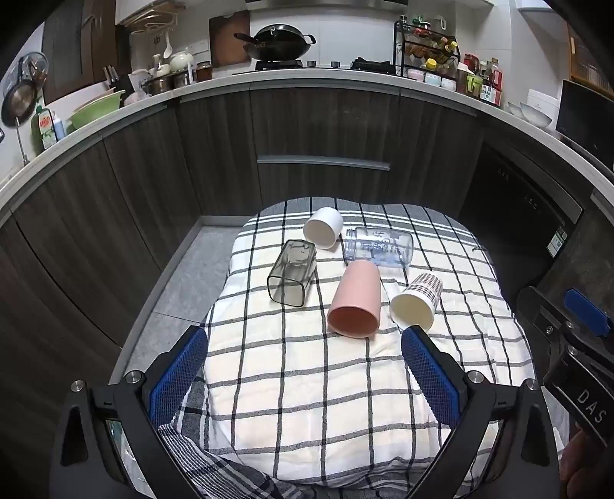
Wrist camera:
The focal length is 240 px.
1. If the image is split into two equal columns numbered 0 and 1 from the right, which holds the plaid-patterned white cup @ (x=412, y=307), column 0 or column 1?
column 0
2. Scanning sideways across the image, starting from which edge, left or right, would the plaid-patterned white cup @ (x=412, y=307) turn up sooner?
right
